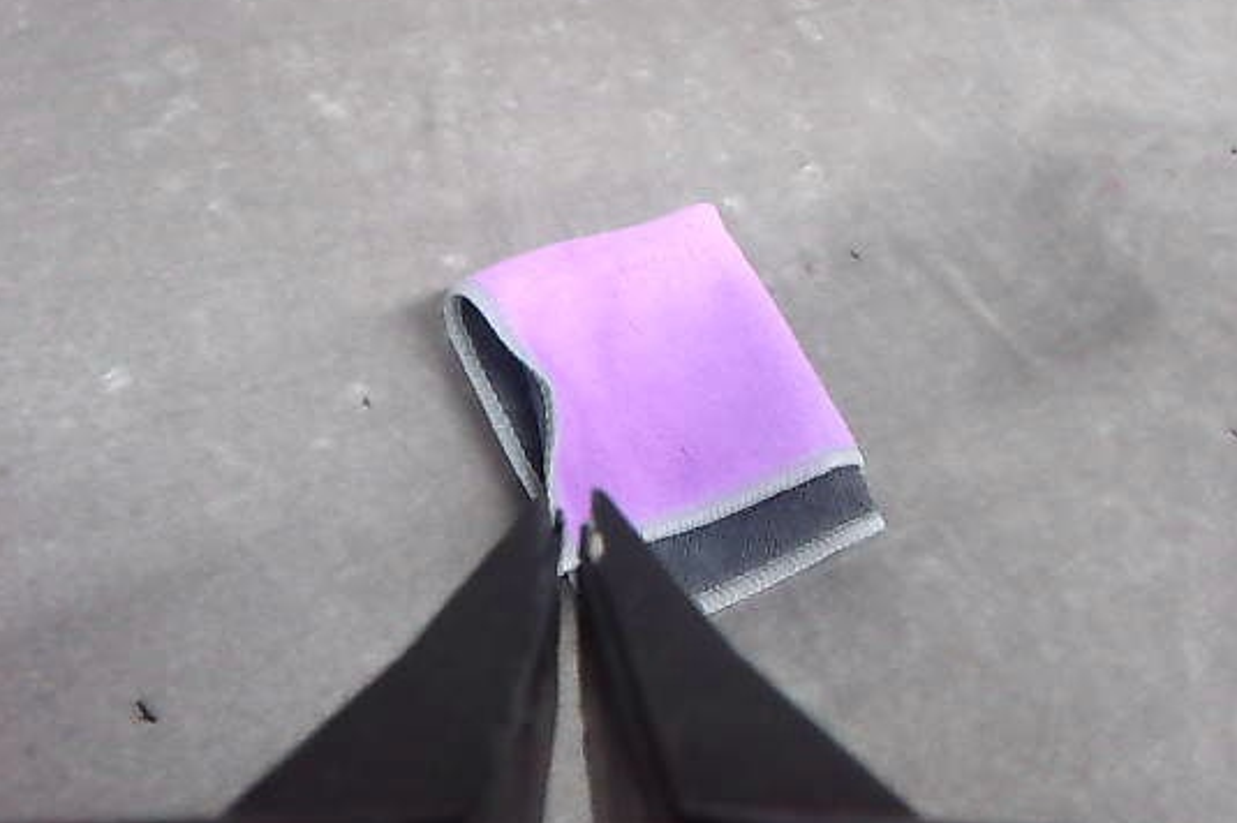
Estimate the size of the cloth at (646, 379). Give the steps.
Actual span ≈ 13.6 cm
Endpoints: (576, 238), (752, 592)
Span in the image = √((752 − 576)² + (592 − 238)²) = 395 px
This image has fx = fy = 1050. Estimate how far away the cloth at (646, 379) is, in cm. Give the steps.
Depth = focal length × actual span ÷ span in the image = 1050 × 13.6 ÷ 395 = 36.2 cm
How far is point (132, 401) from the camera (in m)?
0.343
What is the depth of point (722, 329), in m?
0.393
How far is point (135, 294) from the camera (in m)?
0.366
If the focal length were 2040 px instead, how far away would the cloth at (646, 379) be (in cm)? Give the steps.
Depth = focal length × actual span ÷ span in the image = 2040 × 13.6 ÷ 395 = 70.2 cm
